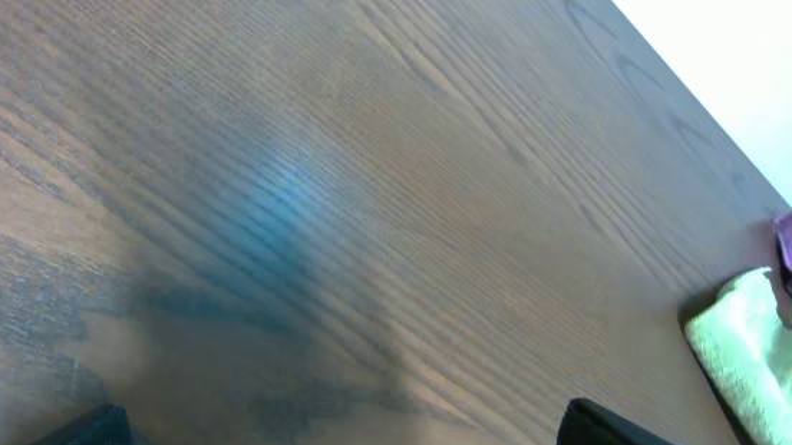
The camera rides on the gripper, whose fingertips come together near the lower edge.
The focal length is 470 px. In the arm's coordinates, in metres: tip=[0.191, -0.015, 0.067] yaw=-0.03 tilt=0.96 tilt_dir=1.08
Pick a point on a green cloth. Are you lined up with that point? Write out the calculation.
Green cloth: at (739, 338)
Going straight down, the gripper lands at: (207, 429)
Offset right in the image ≈ 0.410 m
Offset up in the image ≈ 0.073 m
Image right, in the arm's axes = (cos(yaw), sin(yaw)) = (cos(-0.03), sin(-0.03)) = (1.000, -0.030)
Image up, in the arm's axes = (-sin(yaw), cos(yaw)) = (0.030, 1.000)
Move = offset right × image right + offset up × image up = 0.410 × (1.000, -0.030) + 0.073 × (0.030, 1.000) = (0.412, 0.061) m
Target = tip + move = (0.191, -0.015) + (0.412, 0.061) = (0.603, 0.046) m
Distance to move = √(0.412² + 0.061²) = 0.416 m
Lined up (within 0.02 m)? 0.416 ≥ 0.02, so no
